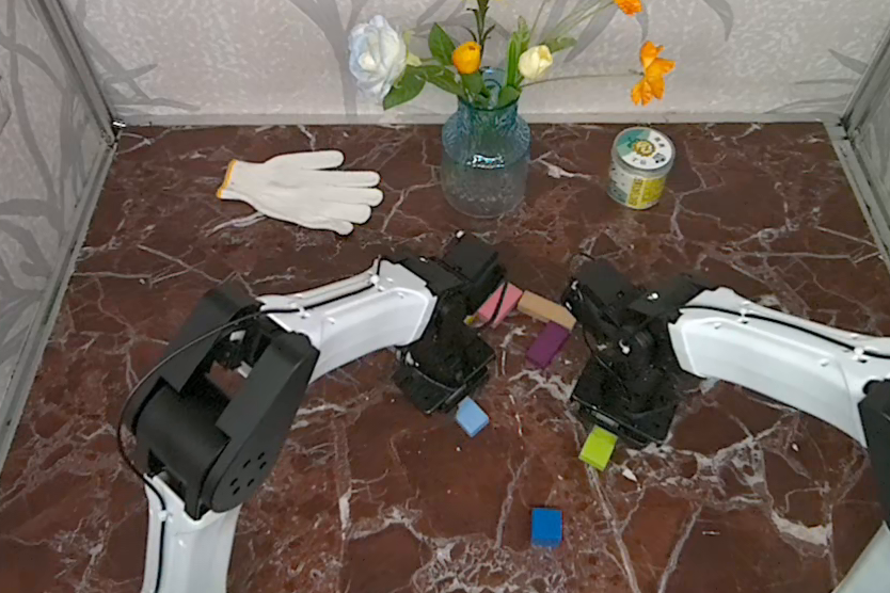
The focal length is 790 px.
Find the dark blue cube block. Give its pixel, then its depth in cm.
(549, 527), 84.7 cm
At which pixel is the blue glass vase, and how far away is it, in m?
(487, 150), 1.034 m
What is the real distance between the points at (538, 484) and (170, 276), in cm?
54.9
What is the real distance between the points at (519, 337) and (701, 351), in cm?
38.7
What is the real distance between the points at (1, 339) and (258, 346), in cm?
63.2
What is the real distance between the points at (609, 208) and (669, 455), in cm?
36.6
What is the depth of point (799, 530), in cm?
84.8
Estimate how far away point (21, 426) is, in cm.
92.1
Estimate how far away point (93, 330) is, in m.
1.004
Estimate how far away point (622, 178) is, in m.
1.095
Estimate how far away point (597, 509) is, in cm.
85.9
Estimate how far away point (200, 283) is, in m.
1.050
